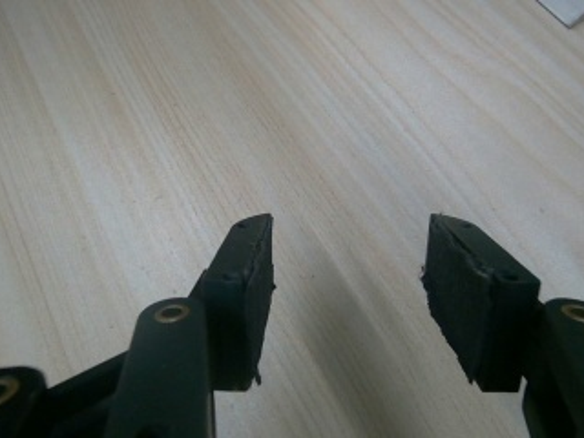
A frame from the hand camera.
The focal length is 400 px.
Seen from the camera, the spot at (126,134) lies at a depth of 16.1 cm.
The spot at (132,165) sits 15.6 cm from the camera.
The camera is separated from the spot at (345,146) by 14.8 cm.
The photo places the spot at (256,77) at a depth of 16.3 cm.
